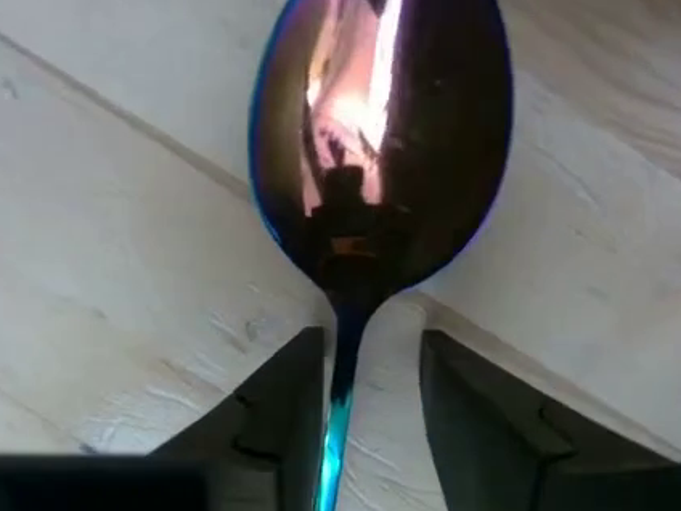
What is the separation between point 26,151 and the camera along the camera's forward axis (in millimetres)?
99

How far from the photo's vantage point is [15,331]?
113mm

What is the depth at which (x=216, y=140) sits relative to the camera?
0.10 m

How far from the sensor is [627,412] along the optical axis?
0.11m

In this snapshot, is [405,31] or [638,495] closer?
[638,495]

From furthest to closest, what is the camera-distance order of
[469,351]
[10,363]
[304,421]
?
[10,363]
[469,351]
[304,421]

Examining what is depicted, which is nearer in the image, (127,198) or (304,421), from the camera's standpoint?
(304,421)

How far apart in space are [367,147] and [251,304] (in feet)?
0.15

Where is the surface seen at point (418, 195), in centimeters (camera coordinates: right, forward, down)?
(1.2, 8.1, -0.9)

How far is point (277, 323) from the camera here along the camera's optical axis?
10.8 centimetres

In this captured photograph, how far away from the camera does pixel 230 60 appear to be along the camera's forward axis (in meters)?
0.09

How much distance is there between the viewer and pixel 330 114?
0.251 ft

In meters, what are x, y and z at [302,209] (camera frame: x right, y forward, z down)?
(-0.006, 0.083, -0.007)

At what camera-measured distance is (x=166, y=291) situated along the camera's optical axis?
0.11 m

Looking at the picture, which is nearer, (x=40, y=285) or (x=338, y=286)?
(x=338, y=286)

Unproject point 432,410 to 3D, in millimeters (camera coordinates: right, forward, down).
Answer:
(17, 95, 28)

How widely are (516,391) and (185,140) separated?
7.1 cm

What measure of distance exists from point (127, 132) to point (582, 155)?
0.270 feet

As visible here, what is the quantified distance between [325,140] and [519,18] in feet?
0.13

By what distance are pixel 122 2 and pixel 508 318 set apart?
0.300 feet

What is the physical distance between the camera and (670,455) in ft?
0.36

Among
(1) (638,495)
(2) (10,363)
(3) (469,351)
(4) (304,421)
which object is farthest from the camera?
(2) (10,363)

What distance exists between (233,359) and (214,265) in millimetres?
21
